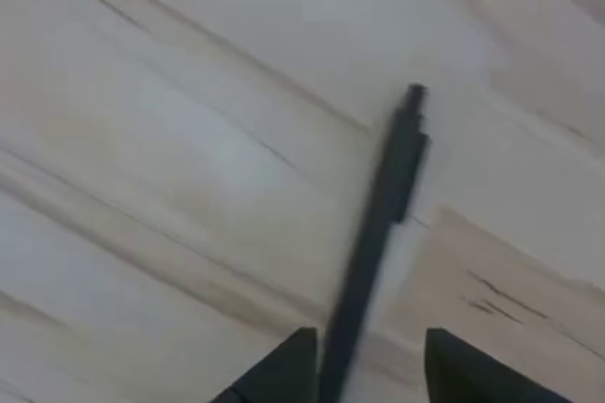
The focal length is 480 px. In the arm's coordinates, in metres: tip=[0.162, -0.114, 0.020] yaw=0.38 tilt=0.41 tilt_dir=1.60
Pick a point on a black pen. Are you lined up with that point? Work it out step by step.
Black pen: pixel (384, 189)
Where the gripper would land: (343, 328)
Error right in the image ≈ 0.014 m
Error up in the image ≈ 0.043 m
Image right, in the arm's axes = (cos(yaw), sin(yaw)) = (cos(0.38), sin(0.38)) = (0.929, 0.371)
Image up, in the arm's axes = (-sin(yaw), cos(yaw)) = (-0.371, 0.929)
Move = error right × image right + error up × image up = 0.014 × (0.929, 0.371) + 0.043 × (-0.371, 0.929) = (-0.003, 0.045) m
New position = tip + move = (0.162, -0.114) + (-0.003, 0.045) = (0.159, -0.069) m
Distance to move = √((-0.003)² + 0.045²) = 0.045 m
Lined up (within 0.02 m)? 0.045 ≥ 0.02, so no
